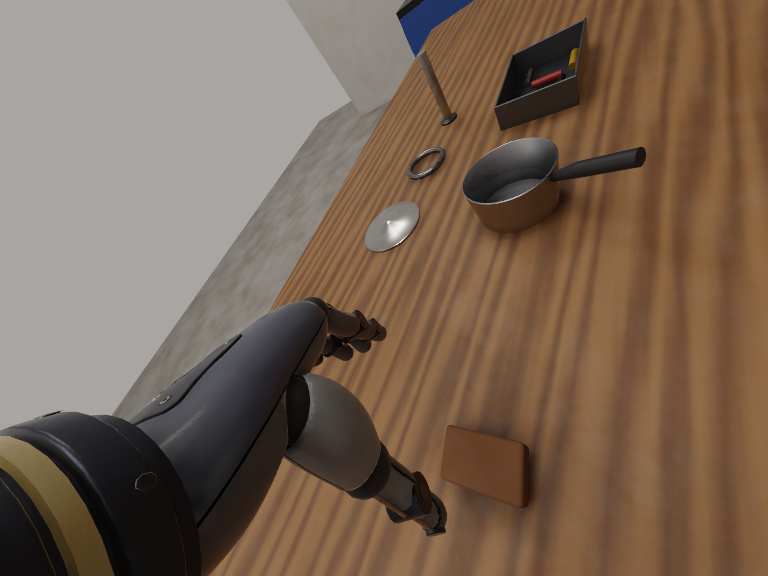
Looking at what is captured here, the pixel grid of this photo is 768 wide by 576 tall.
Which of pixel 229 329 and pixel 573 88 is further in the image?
pixel 229 329

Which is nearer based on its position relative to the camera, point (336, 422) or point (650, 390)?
point (336, 422)

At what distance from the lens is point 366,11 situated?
2.989 metres

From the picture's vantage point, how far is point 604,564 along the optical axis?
0.793 feet

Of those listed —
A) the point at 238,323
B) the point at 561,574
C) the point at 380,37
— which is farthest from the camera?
the point at 380,37

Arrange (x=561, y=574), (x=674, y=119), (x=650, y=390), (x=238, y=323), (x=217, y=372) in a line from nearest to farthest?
1. (x=217, y=372)
2. (x=561, y=574)
3. (x=650, y=390)
4. (x=674, y=119)
5. (x=238, y=323)

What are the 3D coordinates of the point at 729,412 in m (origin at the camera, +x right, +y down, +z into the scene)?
(0.316, 0.114, 0.247)

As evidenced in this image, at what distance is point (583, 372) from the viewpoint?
322 mm

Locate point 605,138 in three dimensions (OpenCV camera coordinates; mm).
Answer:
(391, -264, 477)

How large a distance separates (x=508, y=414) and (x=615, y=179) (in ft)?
1.313

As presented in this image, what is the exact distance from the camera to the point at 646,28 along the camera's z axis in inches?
22.08

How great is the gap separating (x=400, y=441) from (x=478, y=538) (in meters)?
0.139

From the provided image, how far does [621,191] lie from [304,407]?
53.7cm

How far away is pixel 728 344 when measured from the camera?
0.269 meters

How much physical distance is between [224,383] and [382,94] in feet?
14.907

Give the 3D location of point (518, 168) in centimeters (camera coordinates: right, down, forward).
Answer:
(25.6, -22.7, 51.4)

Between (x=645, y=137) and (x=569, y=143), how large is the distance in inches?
4.36

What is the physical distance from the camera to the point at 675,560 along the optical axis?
0.223 metres

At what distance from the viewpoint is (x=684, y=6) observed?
1.751 feet

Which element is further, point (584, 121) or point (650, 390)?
point (584, 121)

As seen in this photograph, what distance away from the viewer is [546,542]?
0.268 metres

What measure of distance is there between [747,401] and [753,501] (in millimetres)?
81

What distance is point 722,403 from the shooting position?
0.252 meters
